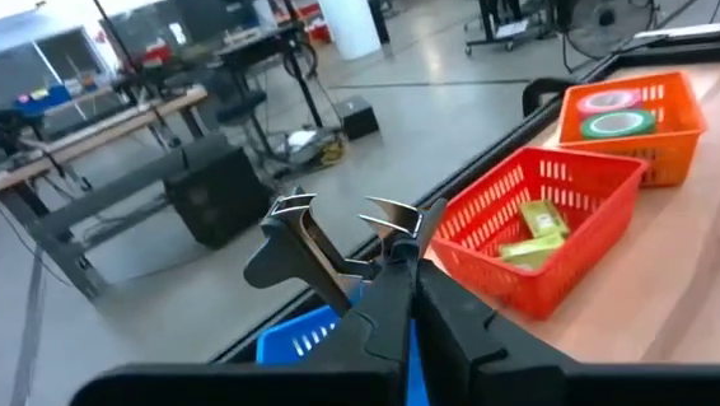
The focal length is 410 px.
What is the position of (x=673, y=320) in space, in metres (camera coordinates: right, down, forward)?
(0.264, 0.098, 0.333)

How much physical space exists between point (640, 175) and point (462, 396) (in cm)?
43.7

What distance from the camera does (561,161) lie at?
474 millimetres

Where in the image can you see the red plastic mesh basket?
(561, 248)

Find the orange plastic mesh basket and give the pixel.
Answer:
[658, 134]

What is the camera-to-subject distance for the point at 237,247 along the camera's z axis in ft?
8.146

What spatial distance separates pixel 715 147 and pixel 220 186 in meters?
2.282

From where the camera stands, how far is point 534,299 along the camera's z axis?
362mm

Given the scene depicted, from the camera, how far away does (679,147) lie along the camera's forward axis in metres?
0.442

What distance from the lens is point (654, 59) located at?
0.777 meters

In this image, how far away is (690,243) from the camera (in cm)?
39.9

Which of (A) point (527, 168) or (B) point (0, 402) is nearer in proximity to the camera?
(A) point (527, 168)

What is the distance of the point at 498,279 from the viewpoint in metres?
0.387

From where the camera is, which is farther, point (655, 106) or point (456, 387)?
point (655, 106)

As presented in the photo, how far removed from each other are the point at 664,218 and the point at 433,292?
0.481m

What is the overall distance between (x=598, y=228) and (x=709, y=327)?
4.52 inches

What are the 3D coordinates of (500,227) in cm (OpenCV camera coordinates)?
(17.0, 2.9, 49.1)

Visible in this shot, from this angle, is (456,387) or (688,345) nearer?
(456,387)

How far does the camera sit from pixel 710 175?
1.570 ft
